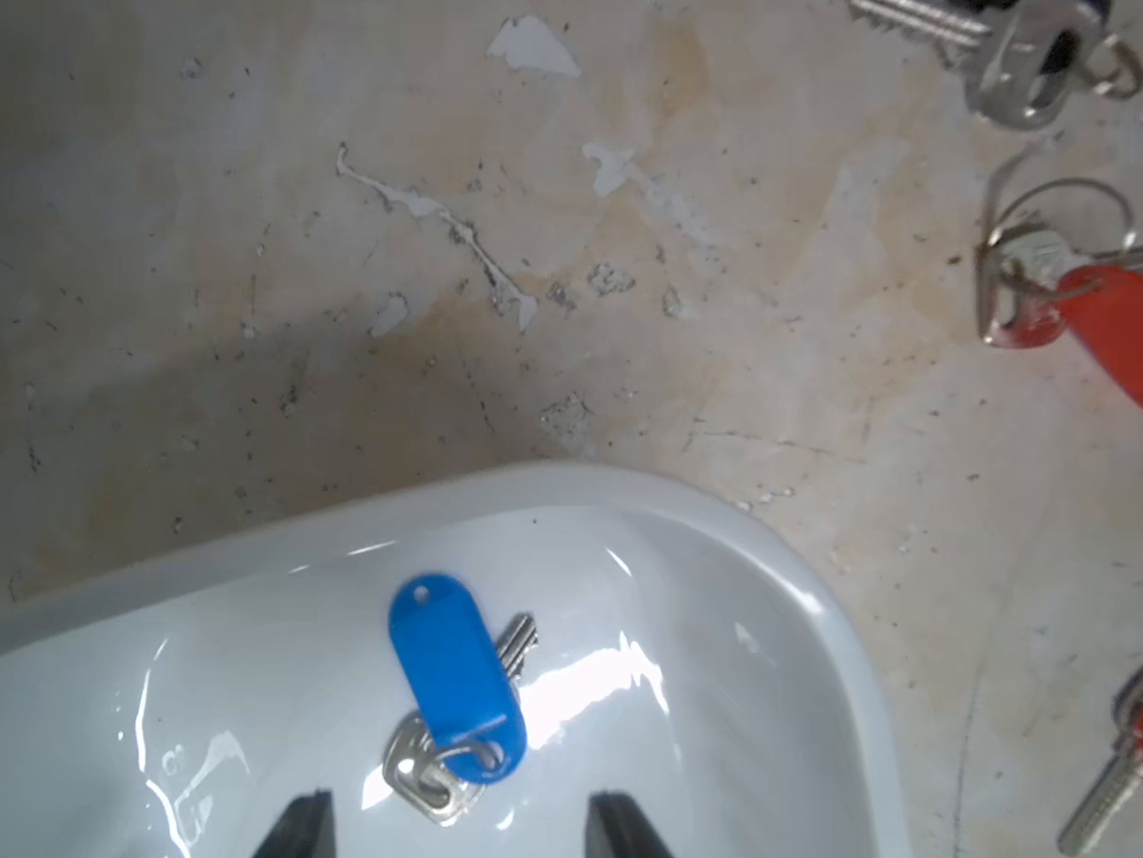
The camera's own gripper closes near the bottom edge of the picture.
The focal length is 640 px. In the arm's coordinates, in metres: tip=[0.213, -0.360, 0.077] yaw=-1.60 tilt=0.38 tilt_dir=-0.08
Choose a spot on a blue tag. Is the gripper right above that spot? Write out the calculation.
Blue tag: at (459, 682)
Spot straight below the gripper: (475, 664)
Error right in the picture ~ -0.005 m
Error up in the picture ~ -0.004 m
Picture right, in the arm's axes = (cos(yaw), sin(yaw)) = (cos(-1.60), sin(-1.60)) = (-0.029, -1.000)
Picture up, in the arm's axes = (-sin(yaw), cos(yaw)) = (1.000, -0.029)
Move = error right * picture right + error up * picture up = -0.005 * (-0.029, -1.000) + (-0.004) * (1.000, -0.029) = (-0.004, 0.005) m
Goal = tip + move = (0.213, -0.360) + (-0.004, 0.005) = (0.209, -0.355) m
Length of the move = sqrt((-0.004)**2 + 0.005**2) = 0.006 m
Lined up (within 0.02 m)? 0.006 < 0.02, so yes
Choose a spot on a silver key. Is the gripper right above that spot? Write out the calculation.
Silver key: at (415, 773)
Spot straight below the gripper: (475, 664)
Error right in the picture ~ -0.015 m
Error up in the picture ~ -0.028 m
Picture right, in the arm's axes = (cos(yaw), sin(yaw)) = (cos(-1.60), sin(-1.60)) = (-0.029, -1.000)
Picture up, in the arm's axes = (-sin(yaw), cos(yaw)) = (1.000, -0.029)
Move = error right * picture right + error up * picture up = -0.015 * (-0.029, -1.000) + (-0.028) * (1.000, -0.029) = (-0.028, 0.016) m
Goal = tip + move = (0.213, -0.360) + (-0.028, 0.016) = (0.185, -0.344) m
Length of the move = sqrt((-0.028)**2 + 0.016**2) = 0.032 m
Lined up (within 0.02 m)? 0.032 >= 0.02, so no
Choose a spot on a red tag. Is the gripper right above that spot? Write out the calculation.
Red tag: at (1132, 321)
Spot straight below the gripper: (475, 664)
Error right in the picture ~ 0.154 m
Error up in the picture ~ 0.077 m
Picture right, in the arm's axes = (cos(yaw), sin(yaw)) = (cos(-1.60), sin(-1.60)) = (-0.029, -1.000)
Picture up, in the arm's axes = (-sin(yaw), cos(yaw)) = (1.000, -0.029)
Move = error right * picture right + error up * picture up = 0.154 * (-0.029, -1.000) + 0.077 * (1.000, -0.029) = (0.073, -0.156) m
Goal = tip + move = (0.213, -0.360) + (0.073, -0.156) = (0.286, -0.516) m
Length of the move = sqrt(0.073**2 + (-0.156)**2) = 0.172 m
Lined up (within 0.02 m)? 0.172 >= 0.02, so no
